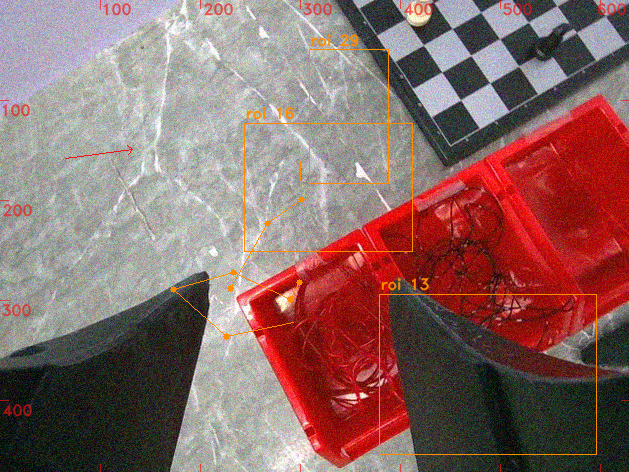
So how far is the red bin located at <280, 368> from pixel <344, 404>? 10.3 cm.
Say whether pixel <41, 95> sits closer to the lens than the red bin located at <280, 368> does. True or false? False.
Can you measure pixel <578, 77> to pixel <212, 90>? 38.7 cm.
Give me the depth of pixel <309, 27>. 43.2 cm.
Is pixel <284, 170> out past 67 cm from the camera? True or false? False.
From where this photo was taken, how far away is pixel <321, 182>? 41.1 cm.
